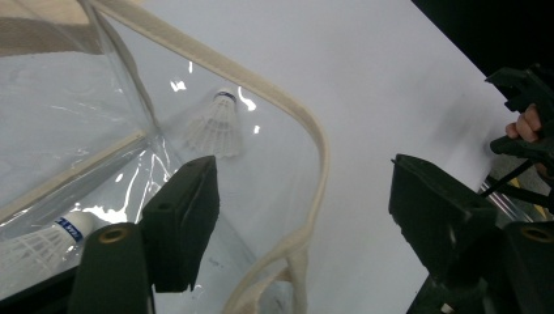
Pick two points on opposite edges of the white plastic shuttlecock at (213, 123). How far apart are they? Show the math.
Real size ~ 5.9 cm
Endpoints: (187, 127), (237, 121)
Size in the image = sqrt((237 - 187)**2 + (127 - 121)**2) = 50 px
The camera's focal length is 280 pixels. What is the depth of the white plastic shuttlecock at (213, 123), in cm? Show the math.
Depth = focal length * real size / size in the image = 280 * 5.9 / 50 = 33.0 cm
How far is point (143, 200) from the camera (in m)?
0.29
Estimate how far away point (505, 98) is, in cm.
50.4
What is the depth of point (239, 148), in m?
0.33
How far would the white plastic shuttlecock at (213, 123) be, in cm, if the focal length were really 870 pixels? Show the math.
Depth = focal length * real size / size in the image = 870 * 5.9 / 50 = 102.7 cm
